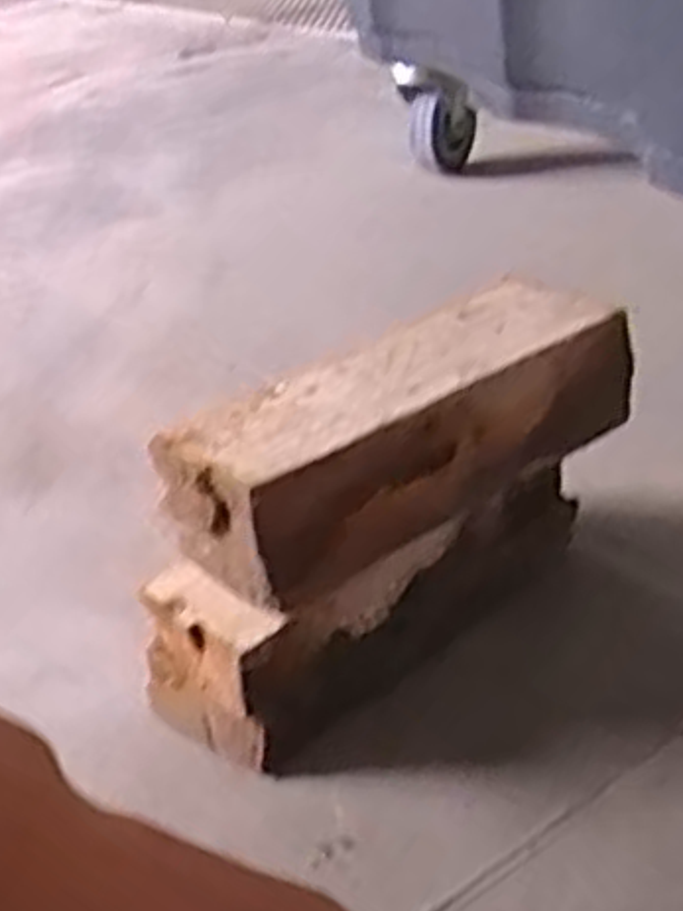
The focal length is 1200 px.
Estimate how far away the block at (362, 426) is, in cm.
44.2
